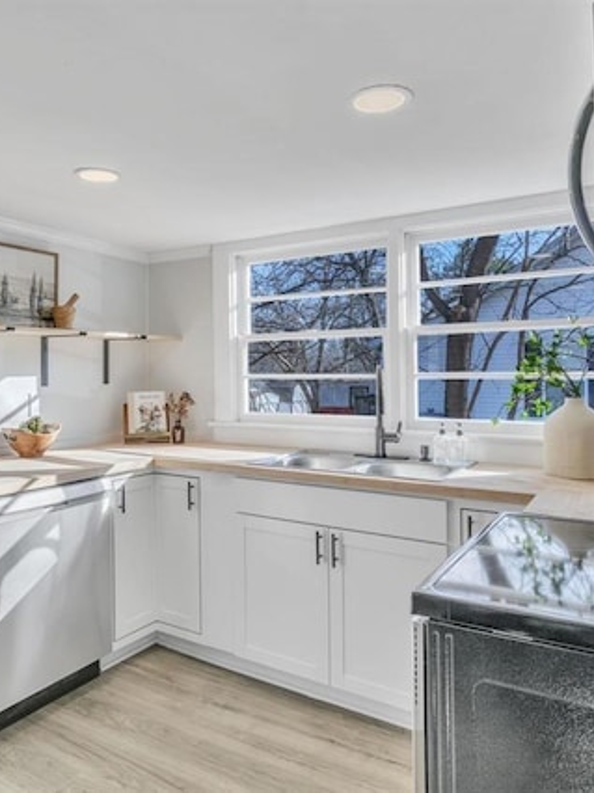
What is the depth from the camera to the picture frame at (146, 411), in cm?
357.0
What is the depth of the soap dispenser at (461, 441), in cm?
275.0
